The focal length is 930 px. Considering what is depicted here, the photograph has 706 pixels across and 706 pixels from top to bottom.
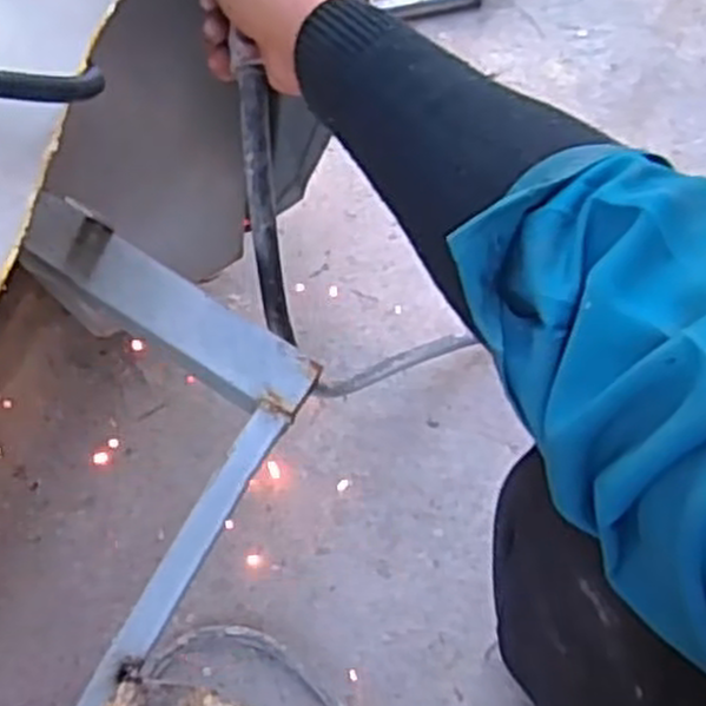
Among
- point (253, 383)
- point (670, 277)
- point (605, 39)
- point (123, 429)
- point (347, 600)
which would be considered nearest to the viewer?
point (670, 277)

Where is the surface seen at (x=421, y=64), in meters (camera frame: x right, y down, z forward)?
(0.032, -0.137, 0.439)

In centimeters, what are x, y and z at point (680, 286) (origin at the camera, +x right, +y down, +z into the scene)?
(11.1, -2.3, 33.0)

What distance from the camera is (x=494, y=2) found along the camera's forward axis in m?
1.186

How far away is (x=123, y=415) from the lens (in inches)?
39.20

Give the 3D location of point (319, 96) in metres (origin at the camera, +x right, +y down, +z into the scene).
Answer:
(-0.017, -0.132, 0.472)

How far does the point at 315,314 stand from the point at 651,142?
1.383 feet

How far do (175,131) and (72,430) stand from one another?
41.8 cm

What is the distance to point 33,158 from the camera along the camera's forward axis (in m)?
0.262

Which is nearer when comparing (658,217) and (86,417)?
(658,217)

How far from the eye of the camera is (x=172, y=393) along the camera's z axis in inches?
38.88

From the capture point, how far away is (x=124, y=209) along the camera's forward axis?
68.5cm

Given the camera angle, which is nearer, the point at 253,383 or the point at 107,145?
the point at 253,383

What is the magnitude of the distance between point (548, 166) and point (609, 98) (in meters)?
0.796

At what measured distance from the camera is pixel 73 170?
618mm

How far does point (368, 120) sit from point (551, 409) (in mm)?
175

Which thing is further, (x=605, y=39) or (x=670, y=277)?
(x=605, y=39)

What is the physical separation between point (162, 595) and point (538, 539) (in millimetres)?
202

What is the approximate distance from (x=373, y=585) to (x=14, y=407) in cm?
44.2

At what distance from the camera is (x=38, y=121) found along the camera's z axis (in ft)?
0.866

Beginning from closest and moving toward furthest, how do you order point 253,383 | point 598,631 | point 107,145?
point 598,631, point 253,383, point 107,145

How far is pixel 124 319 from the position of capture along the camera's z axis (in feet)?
1.778

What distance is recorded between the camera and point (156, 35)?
66.3 cm
